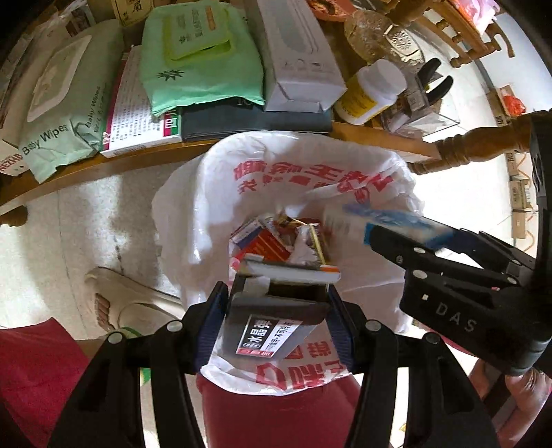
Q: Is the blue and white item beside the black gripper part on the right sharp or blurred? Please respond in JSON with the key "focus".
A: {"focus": "blurred"}
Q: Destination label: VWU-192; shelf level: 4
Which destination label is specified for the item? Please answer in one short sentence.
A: The specified destination label is VWU-192.
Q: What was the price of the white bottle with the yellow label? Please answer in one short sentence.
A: The price of the bottle cannot be determined from the photo.
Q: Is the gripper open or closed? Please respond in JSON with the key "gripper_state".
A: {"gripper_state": "open"}
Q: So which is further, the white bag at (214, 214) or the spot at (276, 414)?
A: The spot at (276, 414).
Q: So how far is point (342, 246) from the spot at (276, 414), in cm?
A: 25.6 centimetres.
